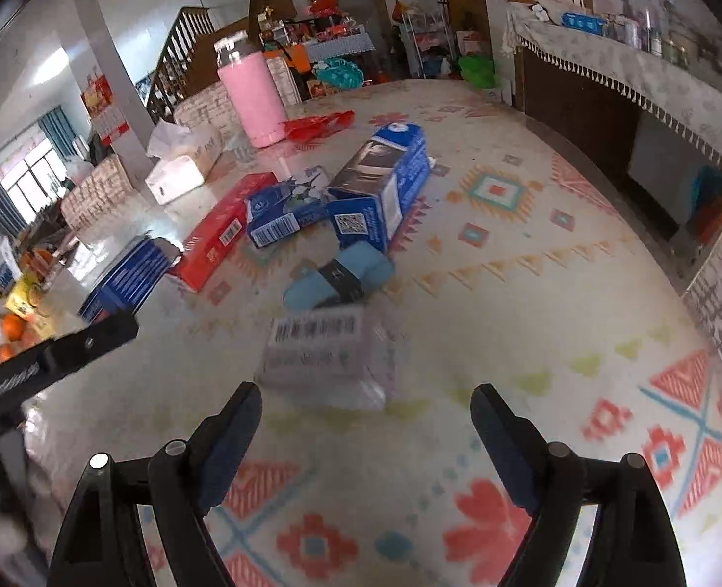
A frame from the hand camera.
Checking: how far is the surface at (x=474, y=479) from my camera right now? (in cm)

10 centimetres

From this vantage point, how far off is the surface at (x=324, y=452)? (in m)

0.13 metres

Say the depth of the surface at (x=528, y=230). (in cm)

18 centimetres

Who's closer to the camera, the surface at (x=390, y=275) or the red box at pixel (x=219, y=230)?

The surface at (x=390, y=275)

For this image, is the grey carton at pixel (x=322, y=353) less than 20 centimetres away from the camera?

Yes

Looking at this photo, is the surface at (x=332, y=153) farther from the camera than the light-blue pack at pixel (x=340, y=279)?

Yes

